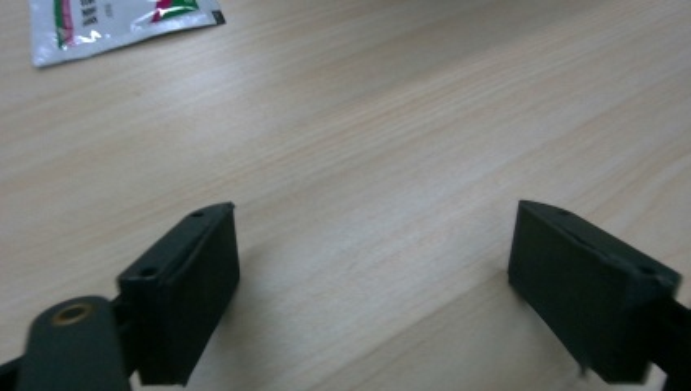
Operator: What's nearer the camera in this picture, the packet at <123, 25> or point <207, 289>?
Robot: point <207, 289>
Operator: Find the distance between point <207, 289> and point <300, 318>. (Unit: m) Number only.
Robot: 0.032
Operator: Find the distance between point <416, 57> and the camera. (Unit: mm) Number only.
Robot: 155
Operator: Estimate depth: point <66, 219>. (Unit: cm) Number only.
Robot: 11.3
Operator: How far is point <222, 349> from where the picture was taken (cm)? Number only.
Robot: 9.2
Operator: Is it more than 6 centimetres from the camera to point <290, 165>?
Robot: yes
